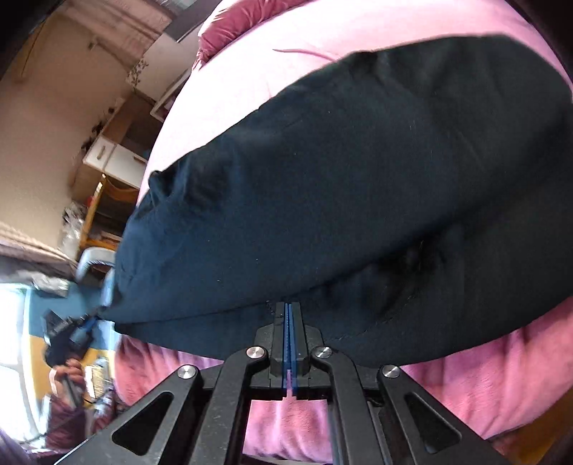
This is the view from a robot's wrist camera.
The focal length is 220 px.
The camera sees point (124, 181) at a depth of 113.3 centimeters.
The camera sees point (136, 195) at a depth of 119.5 centimeters.
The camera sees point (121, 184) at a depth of 114.4 centimeters.
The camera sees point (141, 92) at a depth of 126.0 centimeters.
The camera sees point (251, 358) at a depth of 7.5 centimeters.
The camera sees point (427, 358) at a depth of 9.7 centimeters.
